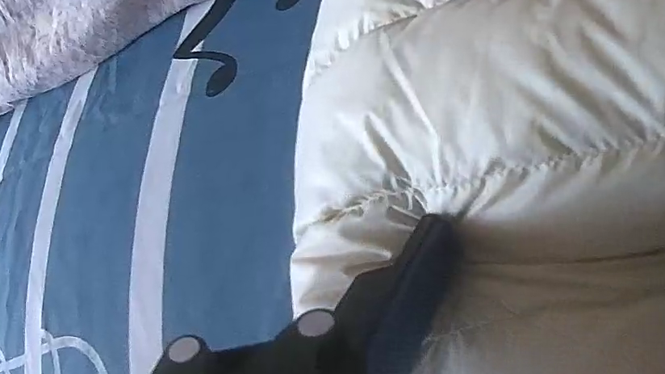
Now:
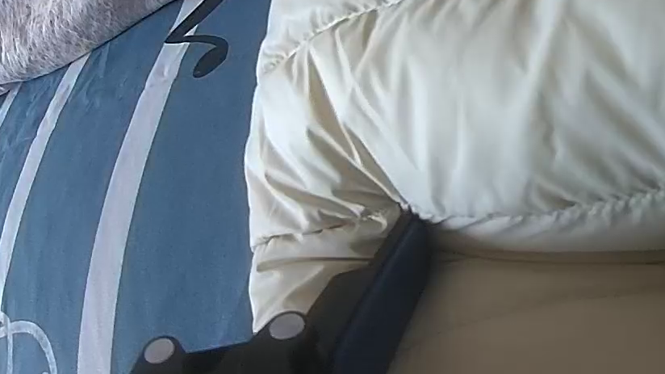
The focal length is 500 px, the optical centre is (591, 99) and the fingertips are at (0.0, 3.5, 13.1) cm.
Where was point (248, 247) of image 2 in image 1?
[290, 247]
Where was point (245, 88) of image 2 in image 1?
[267, 102]
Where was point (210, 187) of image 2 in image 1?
[238, 199]
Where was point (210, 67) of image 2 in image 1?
[222, 85]
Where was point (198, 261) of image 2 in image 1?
[235, 268]
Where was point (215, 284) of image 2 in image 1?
[253, 289]
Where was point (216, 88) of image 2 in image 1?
[232, 104]
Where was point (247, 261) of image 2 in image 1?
[284, 263]
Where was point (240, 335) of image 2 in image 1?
[273, 334]
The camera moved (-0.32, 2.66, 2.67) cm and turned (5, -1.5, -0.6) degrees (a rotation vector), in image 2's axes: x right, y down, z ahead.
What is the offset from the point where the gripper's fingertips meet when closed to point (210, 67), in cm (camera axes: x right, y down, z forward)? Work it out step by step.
In image 1: (222, 85)
Lens distortion: large, but it has little effect on this depth
With the camera's turn undone = (222, 85) rotated by (-5, 1.5, 0.6) degrees = (241, 125)
Disparity in y = 125 - 67 = 58 px
Pixels from centre = 125 - 99 = 26 px
Depth = (focal length * move down - pixels from centre * move ahead) / disparity = (500 * 2.66 - 26 * 2.67) / 58 = (1330 - 69.42) / 58 = 1260.58 / 58 = 21.7 cm
Right of the camera ≈ -21.3 cm
Down from the camera ≈ -1.8 cm
From the fingertips = (right, down, depth) - fingertips = (-21.3, -1.8, 21.7) - (0.0, 3.5, 13.1) = (-21.3, -5.3, 8.6) cm
Would the fingertips close on that exact spot? no
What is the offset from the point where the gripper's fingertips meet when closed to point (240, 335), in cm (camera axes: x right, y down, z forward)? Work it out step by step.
In image 1: (273, 334)
Lens distortion: large, but it has little effect on this depth
With the camera's turn undone = (273, 334) rotated by (-5, 1.5, 0.6) degrees = (274, 382)
Disparity in y = 382 - 335 = 47 px
Pixels from centre = 382 - 99 = 283 px
Depth = (focal length * move down - pixels from centre * move ahead) / disparity = (500 * 2.66 - 283 * 2.67) / 47 = (1330 - 755.61) / 47 = 574.39 / 47 = 12.2 cm
Right of the camera ≈ -11.8 cm
Down from the camera ≈ 7.9 cm
From the fingertips = (right, down, depth) - fingertips = (-11.8, 7.9, 12.2) - (0.0, 3.5, 13.1) = (-11.8, 4.4, -0.9) cm
Would the fingertips close on that exact spot? no
